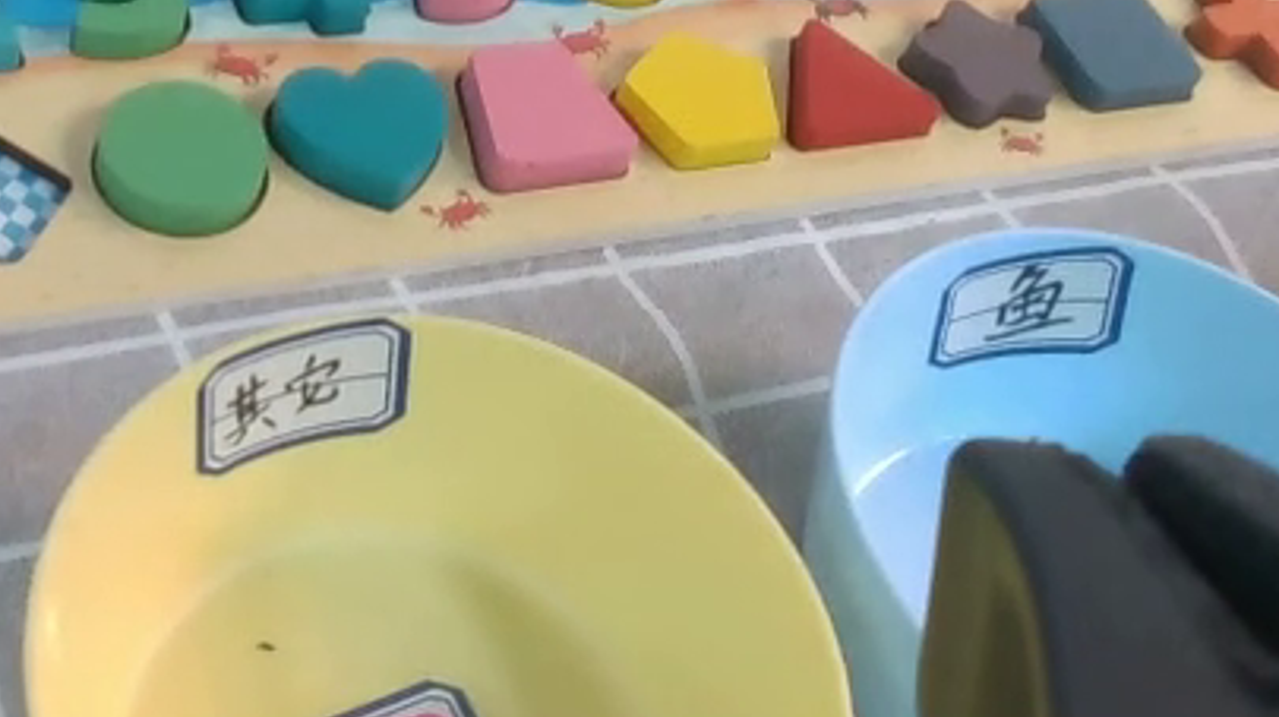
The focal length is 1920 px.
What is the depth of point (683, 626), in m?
0.310
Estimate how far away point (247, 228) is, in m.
0.372
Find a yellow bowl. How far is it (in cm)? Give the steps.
Pixel: (112, 576)
Edge pixels: (26, 615), (825, 615)
Size in pixels = 825 - 26 = 799 px
Actual size ≈ 11.9 cm
Depth = focal length × actual size / size in pixels = 1920 × 11.9 / 799 = 28.6 cm
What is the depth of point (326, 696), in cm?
31.3
